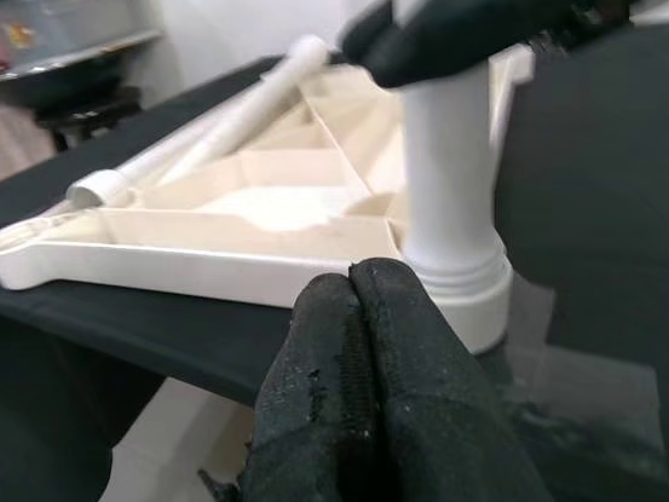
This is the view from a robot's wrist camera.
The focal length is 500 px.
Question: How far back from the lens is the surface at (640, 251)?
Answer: ~26.7 centimetres.

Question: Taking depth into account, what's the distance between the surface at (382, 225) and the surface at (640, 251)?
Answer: ~14.3 centimetres.

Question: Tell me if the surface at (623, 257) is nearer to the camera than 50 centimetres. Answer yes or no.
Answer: Yes.

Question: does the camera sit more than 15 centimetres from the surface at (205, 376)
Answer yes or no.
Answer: Yes.

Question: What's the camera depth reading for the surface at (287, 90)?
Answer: ~51.8 centimetres.

